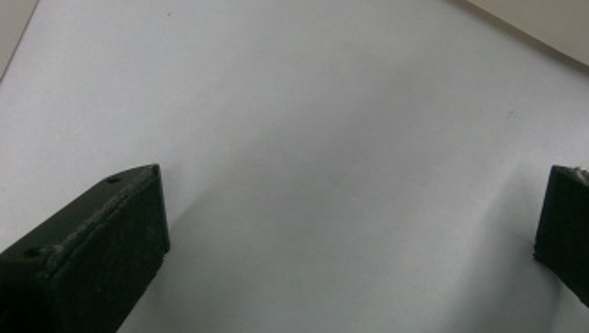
At what distance from the camera does the spot at <216, 207> appear in millimeters? Tell me briefly.
103 mm from the camera.
The spot at <214, 141> or the spot at <556, 198>: which one is nearer the camera? Tell me briefly.
The spot at <556, 198> is closer.
depth from camera for the spot at <193, 225>
(in millimeters) Tell me briefly.
That's 101 mm.
depth of the spot at <509, 21>
(in millimeters) Tell me briefly.
Maybe 115 mm.
Does the camera see the spot at <581, 232> from a shorter distance than the spot at <526, 193>?
Yes
